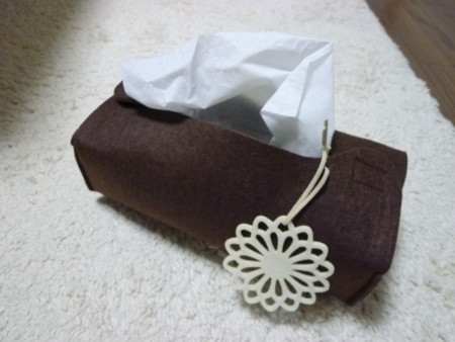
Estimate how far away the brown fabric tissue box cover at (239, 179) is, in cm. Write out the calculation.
Edges: (83, 120), (394, 253)
Physical span ≈ 30.3 cm
Span in the image = √((394 - 83)² + (253 - 120)²) = 338 px
Focal length ≈ 330 px
Distance = focal length · physical span / span in the image = 330 · 30.3 / 338 = 29.6 cm
